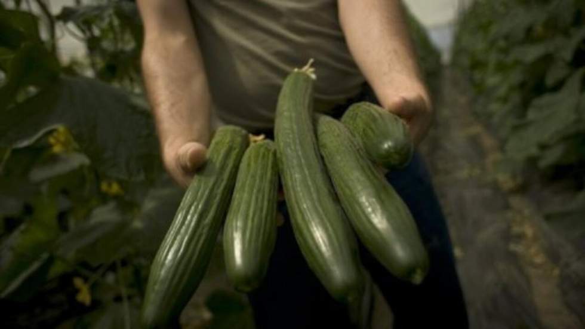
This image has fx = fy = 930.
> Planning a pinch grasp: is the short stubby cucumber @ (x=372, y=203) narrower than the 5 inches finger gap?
yes
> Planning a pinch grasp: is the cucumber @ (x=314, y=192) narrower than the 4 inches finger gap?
yes
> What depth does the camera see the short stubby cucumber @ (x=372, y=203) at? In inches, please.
roughly 38.0 inches
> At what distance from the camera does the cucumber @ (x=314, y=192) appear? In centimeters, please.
roughly 100.3 centimeters
